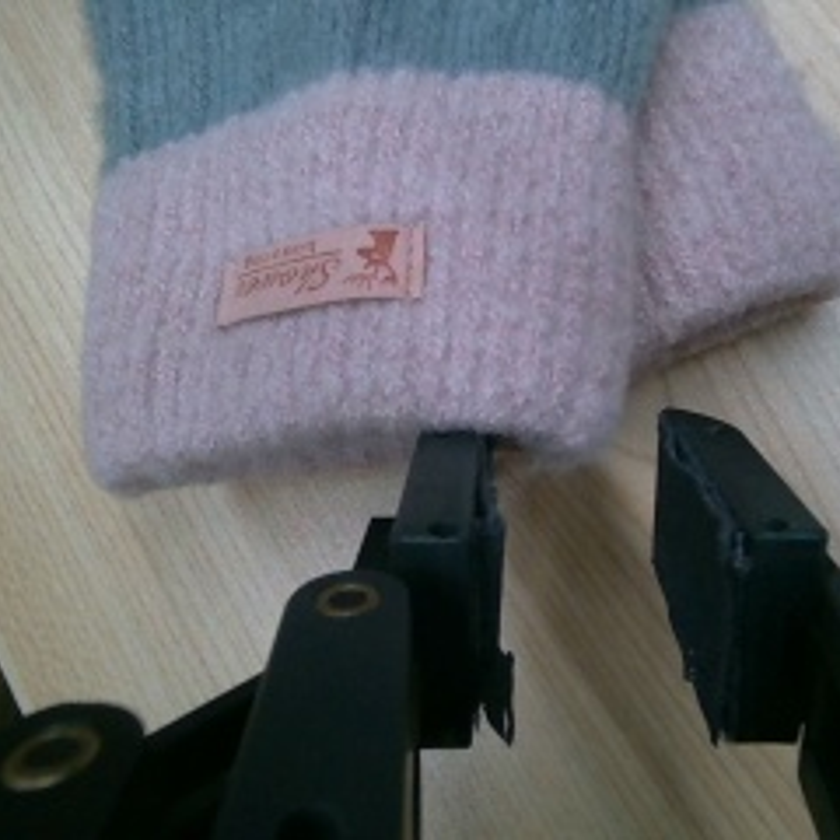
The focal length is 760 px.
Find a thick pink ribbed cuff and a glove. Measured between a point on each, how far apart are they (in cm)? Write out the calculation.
Thick pink ribbed cuff: pixel (488, 159), depth ≈ 10.7 cm
Glove: pixel (754, 211), depth ≈ 11.4 cm
Gap in the image plane ≈ 4.0 cm
Depth gap = 11.4 − 10.7 = 0.7 cm
Total distance = √(gap in the image plane² + depth gap²) = √(4.0² + 0.7²) = 4.1 cm
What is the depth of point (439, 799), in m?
0.12
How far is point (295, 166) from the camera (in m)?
0.11
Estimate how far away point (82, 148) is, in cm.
14.2
